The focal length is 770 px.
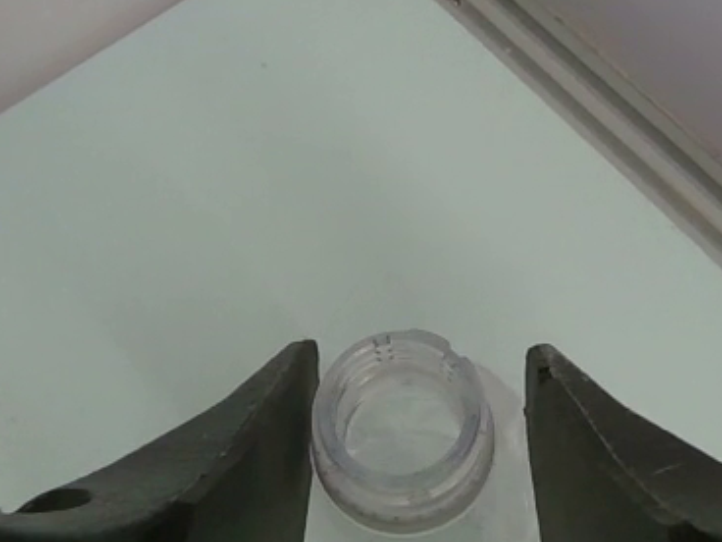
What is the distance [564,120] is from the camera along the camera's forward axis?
377mm

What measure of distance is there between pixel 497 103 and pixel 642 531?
331 millimetres

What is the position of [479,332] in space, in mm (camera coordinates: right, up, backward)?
(52, -27, -335)

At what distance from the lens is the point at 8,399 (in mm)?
340

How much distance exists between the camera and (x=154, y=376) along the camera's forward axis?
1.113 ft

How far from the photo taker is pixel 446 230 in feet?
1.167

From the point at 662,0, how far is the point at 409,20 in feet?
0.421

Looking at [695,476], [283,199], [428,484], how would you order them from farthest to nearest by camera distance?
[283,199]
[428,484]
[695,476]

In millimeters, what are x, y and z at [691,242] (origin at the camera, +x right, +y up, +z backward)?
(153, 13, -344)

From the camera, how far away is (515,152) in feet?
1.209

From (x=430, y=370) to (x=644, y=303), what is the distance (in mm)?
228

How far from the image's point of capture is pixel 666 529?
0.064 meters

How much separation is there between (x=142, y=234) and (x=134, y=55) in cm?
10.3

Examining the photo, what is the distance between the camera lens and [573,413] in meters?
0.104

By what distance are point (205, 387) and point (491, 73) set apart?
20.7 centimetres

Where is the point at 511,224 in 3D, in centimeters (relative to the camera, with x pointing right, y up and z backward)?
(7.0, 2.1, -35.4)

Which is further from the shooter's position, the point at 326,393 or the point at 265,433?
the point at 326,393

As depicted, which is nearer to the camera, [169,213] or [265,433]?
[265,433]

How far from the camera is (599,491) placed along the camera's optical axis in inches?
3.42

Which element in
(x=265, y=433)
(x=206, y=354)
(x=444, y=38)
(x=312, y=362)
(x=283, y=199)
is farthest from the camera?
(x=444, y=38)

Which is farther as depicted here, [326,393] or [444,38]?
[444,38]

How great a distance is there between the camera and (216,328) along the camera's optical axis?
345 millimetres

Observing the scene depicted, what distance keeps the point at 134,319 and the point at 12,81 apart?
14.5 cm
